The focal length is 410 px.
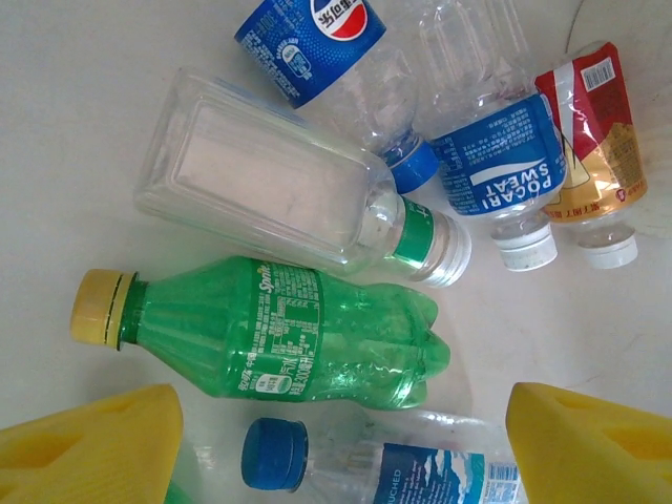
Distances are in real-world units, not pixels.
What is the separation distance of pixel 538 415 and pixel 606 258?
222mm

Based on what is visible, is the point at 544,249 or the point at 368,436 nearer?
the point at 368,436

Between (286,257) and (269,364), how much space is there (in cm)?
4.5

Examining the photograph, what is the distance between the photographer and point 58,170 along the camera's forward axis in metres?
0.18

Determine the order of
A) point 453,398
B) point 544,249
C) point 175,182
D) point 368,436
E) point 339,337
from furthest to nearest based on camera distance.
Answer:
point 453,398, point 544,249, point 368,436, point 339,337, point 175,182

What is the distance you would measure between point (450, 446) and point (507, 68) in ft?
0.62

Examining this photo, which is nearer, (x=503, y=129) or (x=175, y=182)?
(x=175, y=182)

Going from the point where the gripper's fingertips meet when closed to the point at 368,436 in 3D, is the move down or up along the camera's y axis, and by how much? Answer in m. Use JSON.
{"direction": "down", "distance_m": 0.052}

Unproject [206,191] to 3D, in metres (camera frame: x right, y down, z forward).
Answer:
(-0.047, -0.022, 0.148)

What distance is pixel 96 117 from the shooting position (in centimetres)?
18.7

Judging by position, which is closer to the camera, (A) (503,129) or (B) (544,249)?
(A) (503,129)

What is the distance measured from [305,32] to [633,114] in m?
0.21

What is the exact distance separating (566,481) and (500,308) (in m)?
0.21

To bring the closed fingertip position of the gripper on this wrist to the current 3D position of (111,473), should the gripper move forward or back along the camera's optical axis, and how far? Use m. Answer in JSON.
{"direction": "back", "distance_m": 0.025}

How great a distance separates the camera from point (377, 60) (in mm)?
180

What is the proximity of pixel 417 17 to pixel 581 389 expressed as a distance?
279 mm

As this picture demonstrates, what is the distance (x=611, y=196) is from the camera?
233mm

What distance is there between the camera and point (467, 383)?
0.27 meters

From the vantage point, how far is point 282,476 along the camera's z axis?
0.607 feet

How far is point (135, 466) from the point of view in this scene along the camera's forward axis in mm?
76

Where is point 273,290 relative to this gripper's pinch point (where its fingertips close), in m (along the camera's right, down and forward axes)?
(-0.027, -0.019, 0.072)

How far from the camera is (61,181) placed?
0.601 ft

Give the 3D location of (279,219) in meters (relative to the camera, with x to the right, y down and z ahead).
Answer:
(-0.022, -0.012, 0.162)

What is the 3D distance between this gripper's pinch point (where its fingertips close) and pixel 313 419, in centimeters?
13.7

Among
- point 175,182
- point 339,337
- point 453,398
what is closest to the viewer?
point 175,182

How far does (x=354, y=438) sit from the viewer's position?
0.19 meters

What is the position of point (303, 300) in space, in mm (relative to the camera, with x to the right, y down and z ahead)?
(-13, 20, 168)
